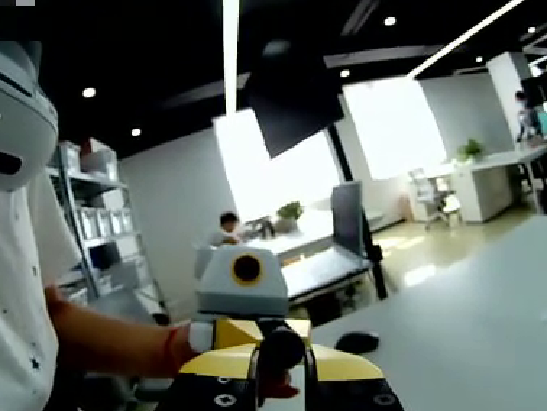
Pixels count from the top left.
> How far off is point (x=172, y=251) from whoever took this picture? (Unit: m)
4.064 m or so.
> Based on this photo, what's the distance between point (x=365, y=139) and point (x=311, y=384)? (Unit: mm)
~4949 mm
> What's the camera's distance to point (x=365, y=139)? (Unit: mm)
It's roughly 4682 mm from the lens.
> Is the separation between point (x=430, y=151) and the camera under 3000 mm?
Nope
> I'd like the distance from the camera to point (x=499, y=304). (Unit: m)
0.524 m from the camera.
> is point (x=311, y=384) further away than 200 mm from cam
Nope
